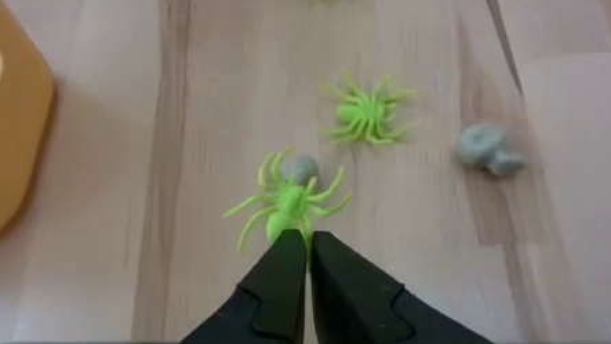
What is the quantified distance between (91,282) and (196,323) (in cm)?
4.1

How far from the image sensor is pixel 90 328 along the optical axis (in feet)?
0.459

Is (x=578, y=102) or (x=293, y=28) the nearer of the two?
(x=578, y=102)

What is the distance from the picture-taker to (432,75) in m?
0.162

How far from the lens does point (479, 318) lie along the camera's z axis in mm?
129

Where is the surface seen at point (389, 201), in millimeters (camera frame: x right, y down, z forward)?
(26, 9, 145)

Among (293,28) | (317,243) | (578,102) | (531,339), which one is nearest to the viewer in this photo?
(317,243)

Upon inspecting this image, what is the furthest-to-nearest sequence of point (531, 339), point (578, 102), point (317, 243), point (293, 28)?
point (293, 28) → point (578, 102) → point (531, 339) → point (317, 243)

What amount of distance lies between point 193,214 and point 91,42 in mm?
99

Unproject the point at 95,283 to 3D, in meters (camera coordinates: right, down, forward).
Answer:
(-0.071, 0.038, 0.146)

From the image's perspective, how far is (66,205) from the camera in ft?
0.521

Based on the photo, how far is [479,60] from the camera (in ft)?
0.531

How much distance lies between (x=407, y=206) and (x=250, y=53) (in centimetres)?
8.5

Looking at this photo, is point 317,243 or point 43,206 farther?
point 43,206

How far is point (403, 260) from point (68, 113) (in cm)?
14.1

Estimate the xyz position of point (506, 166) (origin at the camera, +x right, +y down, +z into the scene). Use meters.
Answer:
(0.060, -0.002, 0.139)

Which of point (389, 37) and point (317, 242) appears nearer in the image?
point (317, 242)

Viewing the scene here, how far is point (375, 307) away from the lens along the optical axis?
0.069 m

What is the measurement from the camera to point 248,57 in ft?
0.574

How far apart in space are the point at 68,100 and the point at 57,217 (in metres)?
0.052

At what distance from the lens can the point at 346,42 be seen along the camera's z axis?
0.564ft

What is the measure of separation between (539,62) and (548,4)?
0.026 meters

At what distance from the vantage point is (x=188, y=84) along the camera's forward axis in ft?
0.569
